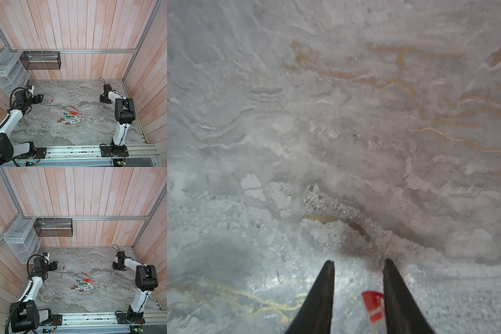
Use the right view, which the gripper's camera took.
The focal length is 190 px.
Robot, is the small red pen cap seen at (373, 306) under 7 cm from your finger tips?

yes

